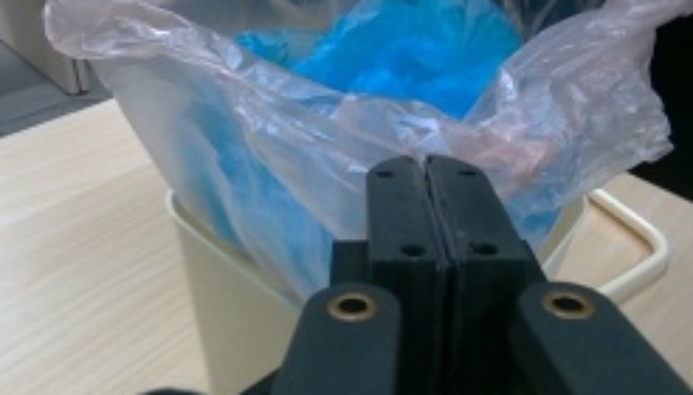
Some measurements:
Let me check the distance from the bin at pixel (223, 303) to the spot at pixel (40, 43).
190.5cm
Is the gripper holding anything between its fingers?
No, nothing visible between them
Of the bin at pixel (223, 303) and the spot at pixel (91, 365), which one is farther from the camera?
The spot at pixel (91, 365)
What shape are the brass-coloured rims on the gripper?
Round, like rings
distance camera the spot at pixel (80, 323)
39.6cm
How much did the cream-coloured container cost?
The photo can't show what the container cost.
